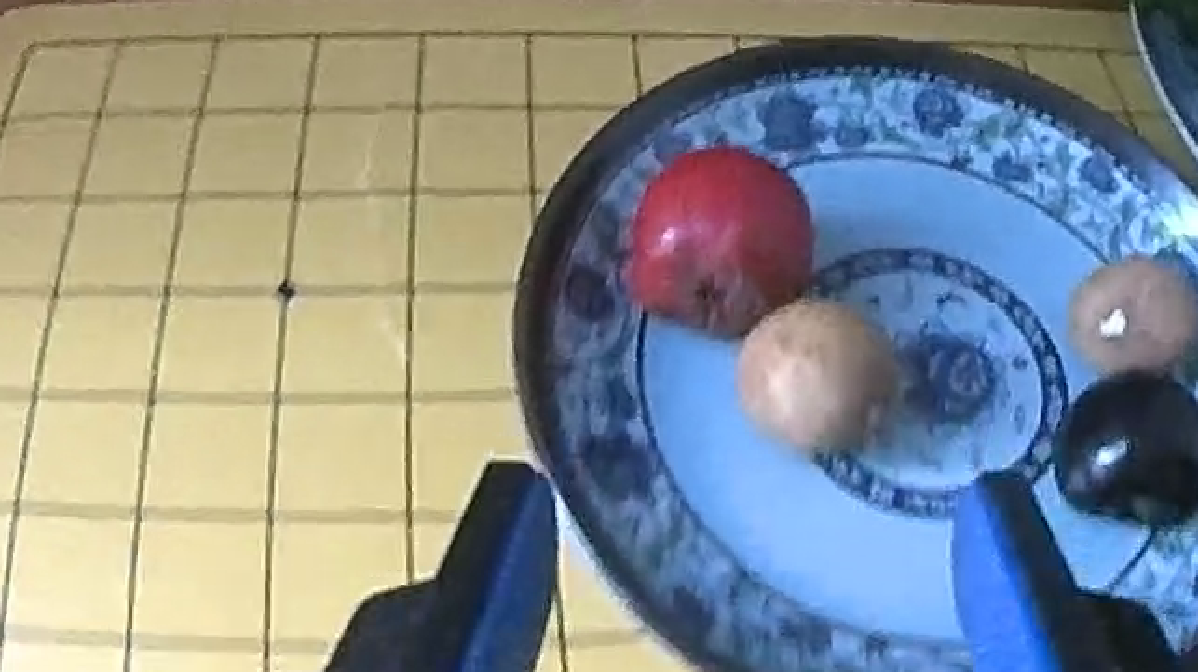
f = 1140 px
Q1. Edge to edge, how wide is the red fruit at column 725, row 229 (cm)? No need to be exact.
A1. 3 cm

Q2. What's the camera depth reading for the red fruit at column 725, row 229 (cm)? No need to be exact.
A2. 19 cm

